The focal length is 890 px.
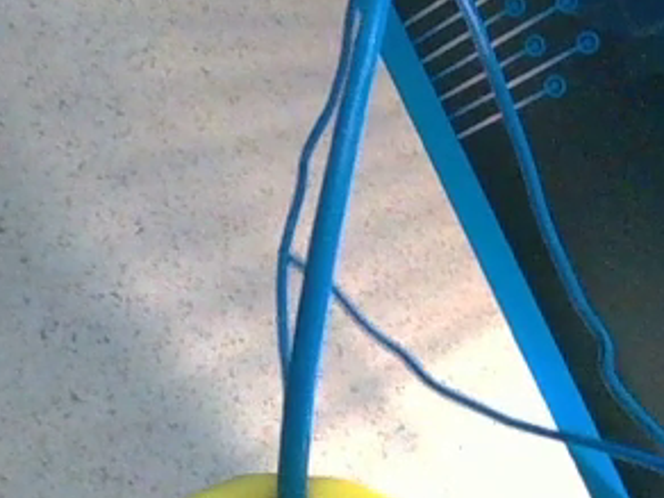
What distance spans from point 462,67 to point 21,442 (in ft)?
1.70

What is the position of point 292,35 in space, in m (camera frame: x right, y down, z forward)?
(-0.029, -0.155, 0.636)

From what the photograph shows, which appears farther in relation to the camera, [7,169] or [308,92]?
[308,92]

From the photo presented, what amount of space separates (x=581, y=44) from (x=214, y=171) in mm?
342

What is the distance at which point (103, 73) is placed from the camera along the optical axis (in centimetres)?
48.5

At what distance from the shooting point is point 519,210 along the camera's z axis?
2.510 feet

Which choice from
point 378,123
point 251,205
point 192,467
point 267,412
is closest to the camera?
point 192,467

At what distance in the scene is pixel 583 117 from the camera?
71.7cm

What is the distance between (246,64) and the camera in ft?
1.92

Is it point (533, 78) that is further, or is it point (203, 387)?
point (533, 78)

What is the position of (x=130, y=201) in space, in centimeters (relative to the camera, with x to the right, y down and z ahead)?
(-10.8, -2.6, 46.7)

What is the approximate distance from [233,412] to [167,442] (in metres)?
0.05

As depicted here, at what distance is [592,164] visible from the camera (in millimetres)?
721

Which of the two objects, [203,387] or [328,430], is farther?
[328,430]

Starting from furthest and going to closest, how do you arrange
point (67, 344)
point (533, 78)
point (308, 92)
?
point (533, 78) → point (308, 92) → point (67, 344)

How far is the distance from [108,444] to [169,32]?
0.852 ft

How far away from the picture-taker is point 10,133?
1.395ft

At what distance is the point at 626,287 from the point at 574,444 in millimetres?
133

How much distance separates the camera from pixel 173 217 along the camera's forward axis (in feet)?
1.59

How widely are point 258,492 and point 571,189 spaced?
2.243ft

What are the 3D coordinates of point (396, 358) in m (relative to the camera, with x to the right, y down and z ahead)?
(0.042, 0.071, 0.588)

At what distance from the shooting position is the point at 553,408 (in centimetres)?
73.1

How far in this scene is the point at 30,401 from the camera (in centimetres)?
38.4
